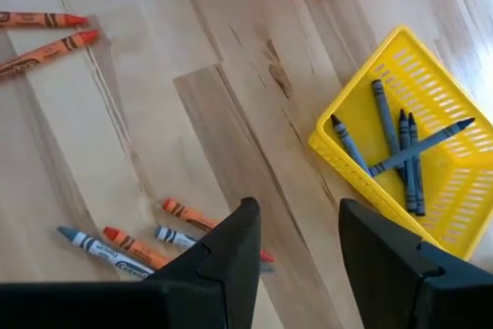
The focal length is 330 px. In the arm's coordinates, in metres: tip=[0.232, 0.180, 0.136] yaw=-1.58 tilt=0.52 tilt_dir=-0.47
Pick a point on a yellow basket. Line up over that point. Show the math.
Yellow basket: at (431, 166)
Spot straight below the gripper: (240, 199)
Gap right in the picture ≈ 0.179 m
Gap up in the picture ≈ 0.029 m
Picture right, in the arm's axes = (cos(yaw), sin(yaw)) = (cos(-1.58), sin(-1.58)) = (-0.009, -1.000)
Picture up, in the arm's axes = (-sin(yaw), cos(yaw)) = (1.000, -0.009)
Move = gap right · picture right + gap up · picture up = 0.179 · (-0.009, -1.000) + 0.029 · (1.000, -0.009) = (0.027, -0.179) m
Goal = tip + move = (0.232, 0.180) + (0.027, -0.179) = (0.259, 0.001) m
Distance to move = √(0.027² + (-0.179)²) = 0.181 m
Lined up to begin with (within 0.02 m)? 0.181 ≥ 0.02, so no
